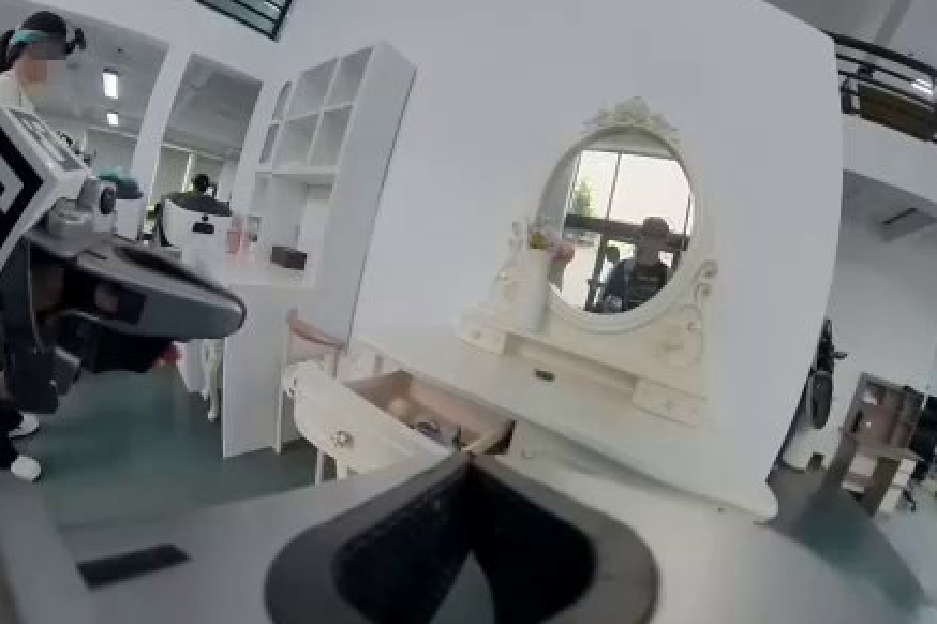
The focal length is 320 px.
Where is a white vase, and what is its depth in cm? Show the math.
Position in the image: (530, 269)
Opposite edges: (524, 331), (536, 248)
Size in pixels = √((536 - 524)² + (331 - 248)²) = 84 px
True size ≈ 24.2 cm
Depth = focal length × true size / size in pixels = 320 × 24.2 / 84 = 92.2 cm
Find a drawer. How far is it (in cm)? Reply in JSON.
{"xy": [359, 423], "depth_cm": 50.4}
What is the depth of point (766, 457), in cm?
66.3
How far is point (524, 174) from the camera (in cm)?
105.0
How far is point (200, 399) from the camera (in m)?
1.381
